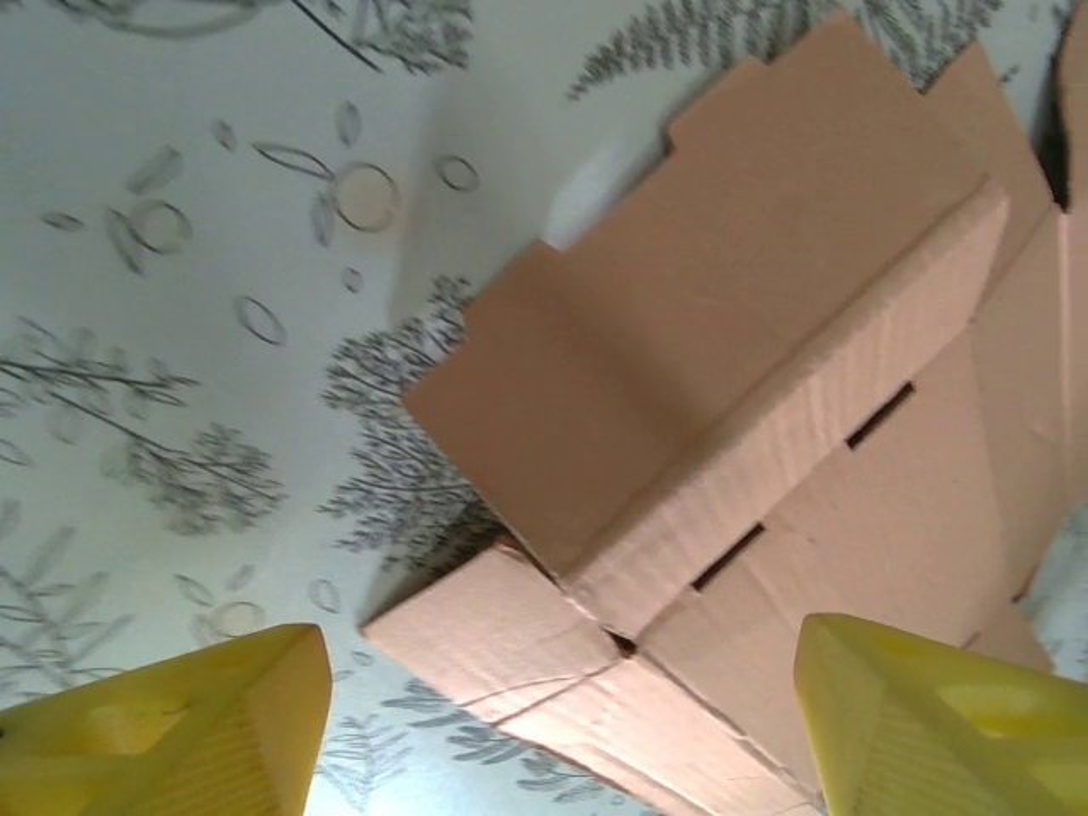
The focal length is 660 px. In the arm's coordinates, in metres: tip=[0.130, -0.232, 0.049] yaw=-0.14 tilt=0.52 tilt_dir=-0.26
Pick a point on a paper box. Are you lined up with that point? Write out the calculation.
Paper box: pixel (791, 391)
Where the gripper would land: (459, 509)
Error right in the picture ≈ 0.048 m
Error up in the picture ≈ 0.025 m
Picture right, in the arm's axes = (cos(yaw), sin(yaw)) = (cos(-0.14), sin(-0.14)) = (0.990, -0.140)
Picture up, in the arm's axes = (-sin(yaw), cos(yaw)) = (0.140, 0.990)
Move = error right × picture right + error up × picture up = 0.048 × (0.990, -0.140) + 0.025 × (0.140, 0.990) = (0.051, 0.018) m
Goal = tip + move = (0.130, -0.232) + (0.051, 0.018) = (0.181, -0.214) m
Distance to move = √(0.051² + 0.018²) = 0.054 m
Lined up (within 0.02 m)? 0.054 ≥ 0.02, so no
